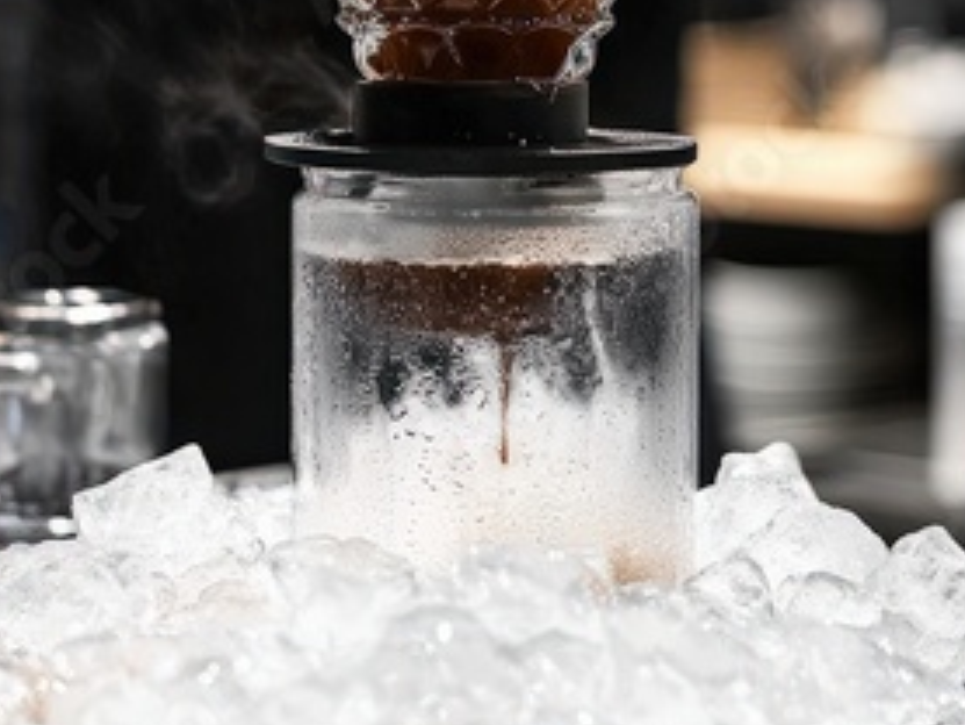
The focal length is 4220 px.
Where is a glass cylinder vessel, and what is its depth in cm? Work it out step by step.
Pixel: (499, 360)
Opposite edges: (294, 322), (695, 395)
Span in pixels = sqrt((695 - 294)^2 + (395 - 322)^2) = 408 px
True span ≈ 10.9 cm
Depth = focal length * true span / span in pixels = 4220 * 10.9 / 408 = 112.7 cm
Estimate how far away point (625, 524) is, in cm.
112.9
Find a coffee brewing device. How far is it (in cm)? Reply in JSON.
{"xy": [485, 179], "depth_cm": 111.5}
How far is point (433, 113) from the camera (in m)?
1.127
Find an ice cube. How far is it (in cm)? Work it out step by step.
Pixel: (165, 514)
Opposite edges: (74, 510), (252, 517)
Span in pixels = sqrt((252 - 74)^2 + (517 - 510)^2) = 178 px
True span ≈ 5.0 cm
Depth = focal length * true span / span in pixels = 4220 * 5.0 / 178 = 118.5 cm
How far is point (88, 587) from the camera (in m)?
1.100
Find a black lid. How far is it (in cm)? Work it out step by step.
Pixel: (485, 158)
Opposite edges: (266, 151), (695, 155)
Span in pixels = sqrt((695 - 266)^2 + (155 - 151)^2) = 429 px
True span ≈ 11.4 cm
Depth = focal length * true span / span in pixels = 4220 * 11.4 / 429 = 112.1 cm
